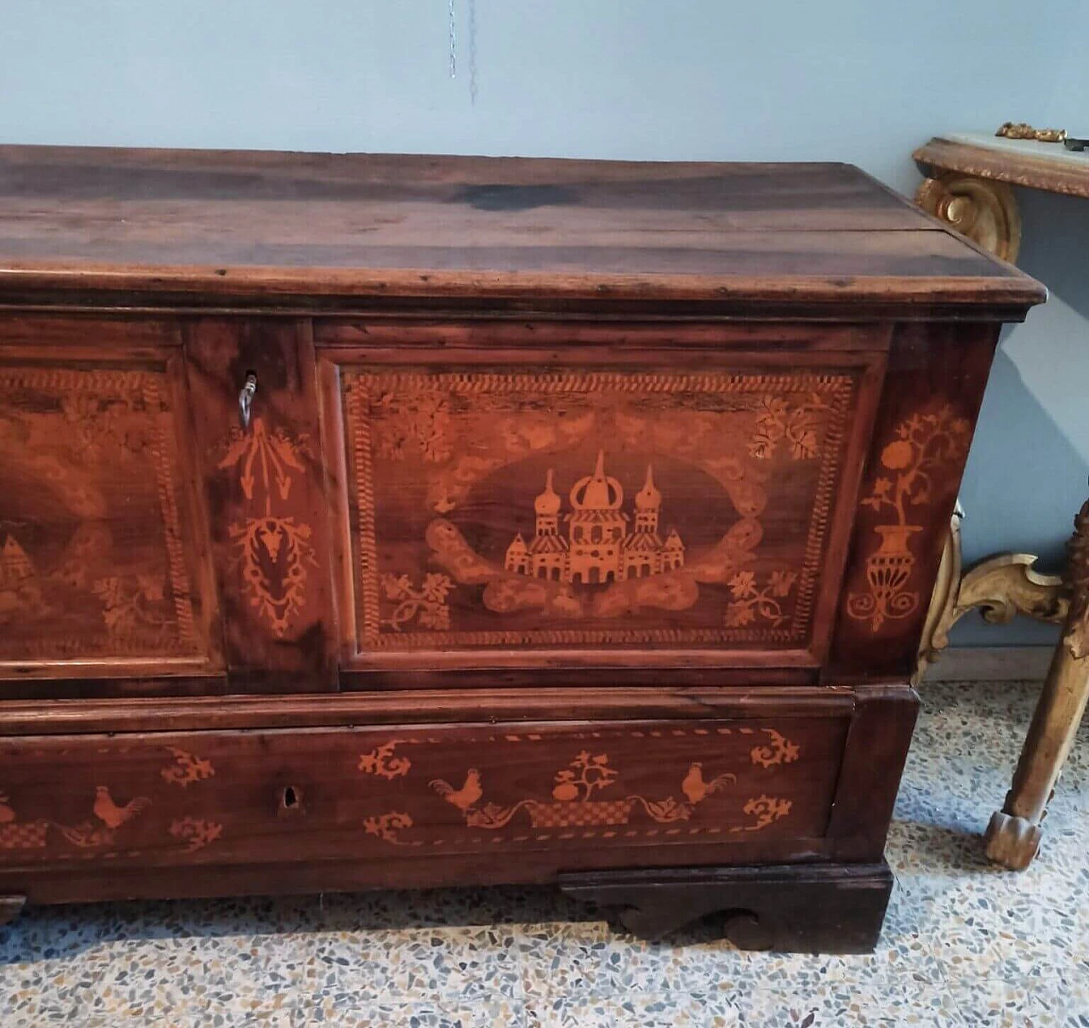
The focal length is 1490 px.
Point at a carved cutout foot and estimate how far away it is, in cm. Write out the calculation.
Pixel: (749, 903)
Endpoints: (560, 887), (883, 910)
Size in pixels = √((883 − 560)² + (910 − 887)²) = 324 px
Physical size ≈ 33.0 cm
Distance from the camera = focal length × physical size ÷ size in pixels = 1490 × 33.0 ÷ 324 = 151.8 cm
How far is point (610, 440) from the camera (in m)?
1.312
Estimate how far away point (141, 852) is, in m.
1.449
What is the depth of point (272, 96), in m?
1.594
